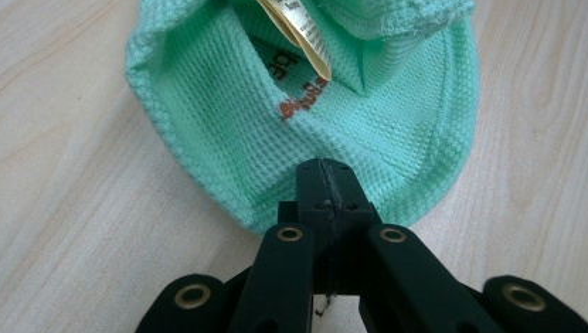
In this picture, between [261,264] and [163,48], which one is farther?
[163,48]

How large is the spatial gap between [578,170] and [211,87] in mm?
155

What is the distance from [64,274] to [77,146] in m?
0.044

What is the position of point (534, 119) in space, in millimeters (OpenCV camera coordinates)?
(108, -21, 137)

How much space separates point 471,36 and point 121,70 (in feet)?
0.484

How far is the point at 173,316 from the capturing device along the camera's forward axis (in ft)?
0.171

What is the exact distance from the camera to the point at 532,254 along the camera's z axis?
118mm

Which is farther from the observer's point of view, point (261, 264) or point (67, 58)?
point (67, 58)

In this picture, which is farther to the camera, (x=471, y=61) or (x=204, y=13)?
(x=471, y=61)

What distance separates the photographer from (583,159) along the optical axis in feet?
0.437

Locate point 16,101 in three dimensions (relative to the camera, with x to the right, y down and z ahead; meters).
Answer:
(-0.103, -0.024, 0.114)

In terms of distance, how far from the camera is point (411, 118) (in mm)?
111

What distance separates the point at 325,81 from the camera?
0.110m

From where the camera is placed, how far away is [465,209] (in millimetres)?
121

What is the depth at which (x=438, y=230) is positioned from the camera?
0.116 metres

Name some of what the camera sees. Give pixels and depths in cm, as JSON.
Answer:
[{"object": "yellow label", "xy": [295, 24], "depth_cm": 8.6}, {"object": "green fabric", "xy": [391, 102], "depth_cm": 11.3}]

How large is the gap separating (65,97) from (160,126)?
0.058 metres

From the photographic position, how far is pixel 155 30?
7.8 centimetres
